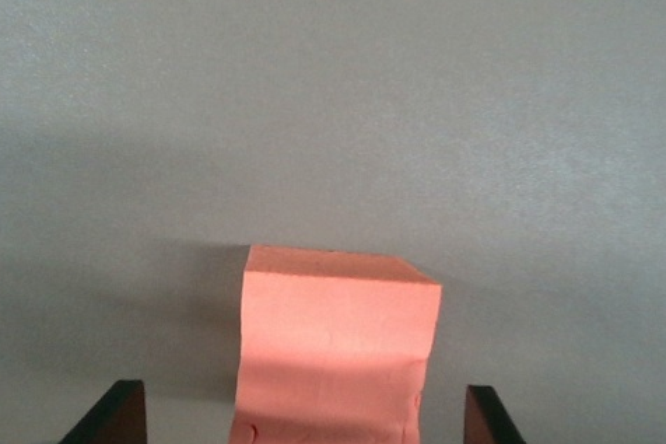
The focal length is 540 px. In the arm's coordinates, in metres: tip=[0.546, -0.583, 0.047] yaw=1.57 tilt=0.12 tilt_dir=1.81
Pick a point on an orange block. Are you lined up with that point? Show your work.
Orange block: at (335, 363)
Where the gripper would land: (306, 415)
Gap right in the picture ~ 0.009 m
Gap up in the picture ~ 0.018 m
Picture right, in the arm's axes = (cos(yaw), sin(yaw)) = (cos(1.57), sin(1.57)) = (0.001, 1.000)
Picture up, in the arm's axes = (-sin(yaw), cos(yaw)) = (-1.000, 0.001)
Move = gap right * picture right + gap up * picture up = 0.009 * (0.001, 1.000) + 0.018 * (-1.000, 0.001) = (-0.018, 0.009) m
Goal = tip + move = (0.546, -0.583) + (-0.018, 0.009) = (0.528, -0.574) m
Distance to move = sqrt((-0.018)**2 + 0.009**2) = 0.02012 m
Lined up (within 0.02 m)? 0.02012 >= 0.02, so no
